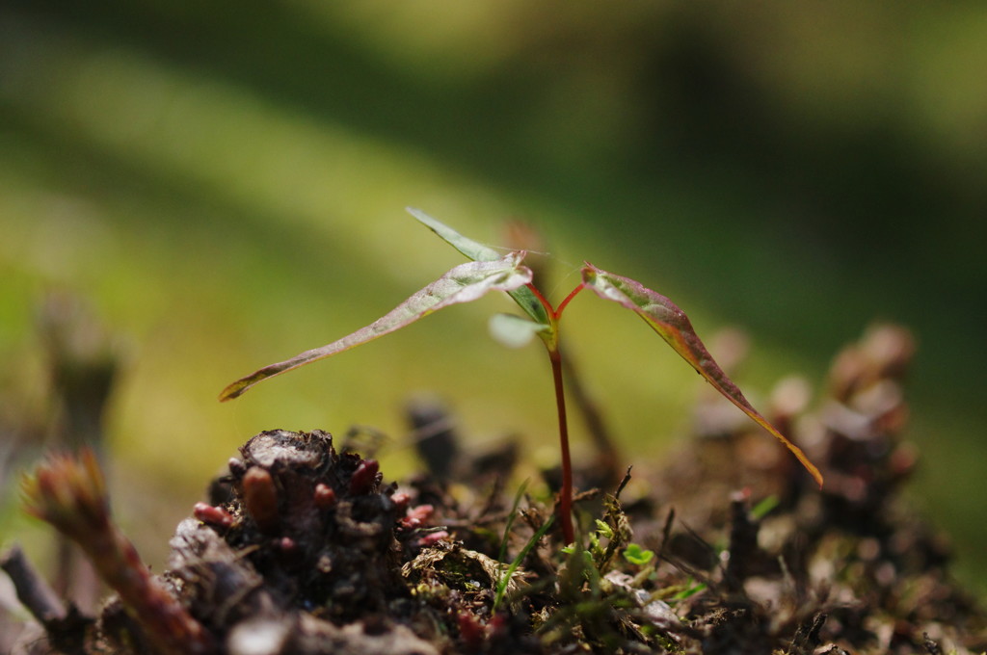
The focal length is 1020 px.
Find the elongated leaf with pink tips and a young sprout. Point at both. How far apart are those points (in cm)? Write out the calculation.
Elongated leaf with pink tips: pixel (409, 313), depth ≈ 11.7 cm
Young sprout: pixel (535, 326), depth ≈ 11.4 cm
Gap in the image plane ≈ 1.4 cm
Depth gap = 11.7 - 11.4 = 0.3 cm
Distance = √(gap in the image plane² + depth gap²) = √(1.4² + 0.3²) = 1.4 cm
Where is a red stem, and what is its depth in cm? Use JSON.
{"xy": [562, 412], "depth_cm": 12.9}
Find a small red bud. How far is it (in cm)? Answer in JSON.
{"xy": [260, 498], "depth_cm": 11.6}
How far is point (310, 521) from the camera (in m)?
0.119
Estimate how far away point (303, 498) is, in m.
0.119
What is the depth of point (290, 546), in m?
0.117
